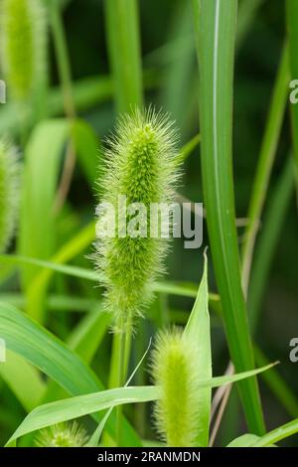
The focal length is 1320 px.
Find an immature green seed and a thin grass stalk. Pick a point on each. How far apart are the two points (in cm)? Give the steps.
Immature green seed: pixel (144, 187), depth ≈ 35.2 cm
Thin grass stalk: pixel (265, 163), depth ≈ 49.9 cm
Gap across the image ≈ 4.7 cm
Depth gap = 49.9 - 35.2 = 14.7 cm
Total distance = sqrt(gap across the image^2 + depth gap^2) = sqrt(4.7^2 + 14.7^2) = 15.4 cm
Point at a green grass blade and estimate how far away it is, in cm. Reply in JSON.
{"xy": [104, 402], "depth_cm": 35.8}
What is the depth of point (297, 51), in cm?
40.6
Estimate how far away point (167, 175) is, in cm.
36.2
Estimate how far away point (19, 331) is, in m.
0.38
